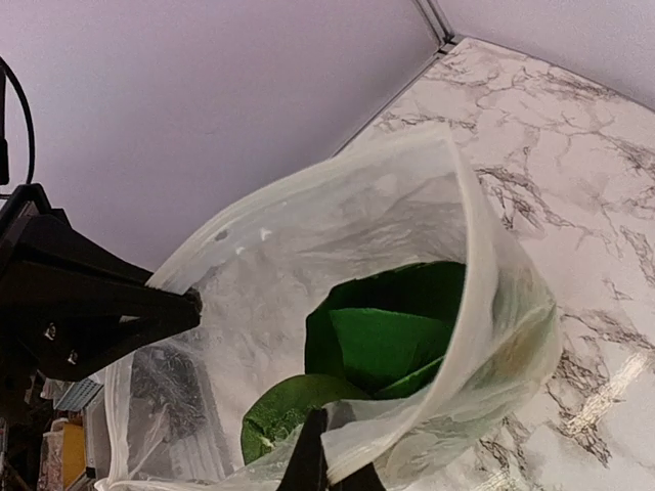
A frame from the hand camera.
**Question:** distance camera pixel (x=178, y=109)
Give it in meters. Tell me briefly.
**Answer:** Looking through the camera, pixel (x=178, y=109) is about 0.493 meters away.

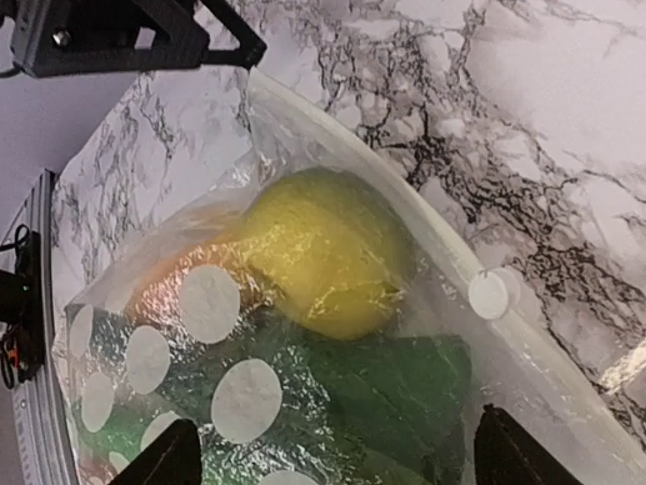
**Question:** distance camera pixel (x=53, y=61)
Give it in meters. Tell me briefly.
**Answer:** Looking through the camera, pixel (x=53, y=61) is about 0.145 meters away.

